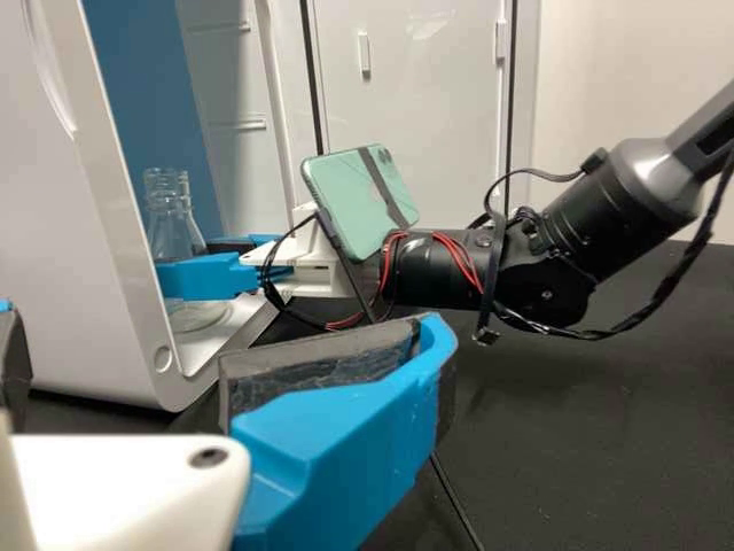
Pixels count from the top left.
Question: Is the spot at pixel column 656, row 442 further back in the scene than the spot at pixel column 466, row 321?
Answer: no

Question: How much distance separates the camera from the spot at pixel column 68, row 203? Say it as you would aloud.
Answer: thirty-one centimetres

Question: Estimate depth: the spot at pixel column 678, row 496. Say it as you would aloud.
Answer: thirty centimetres

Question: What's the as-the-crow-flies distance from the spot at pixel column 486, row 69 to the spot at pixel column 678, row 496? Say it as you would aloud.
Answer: forty-two centimetres

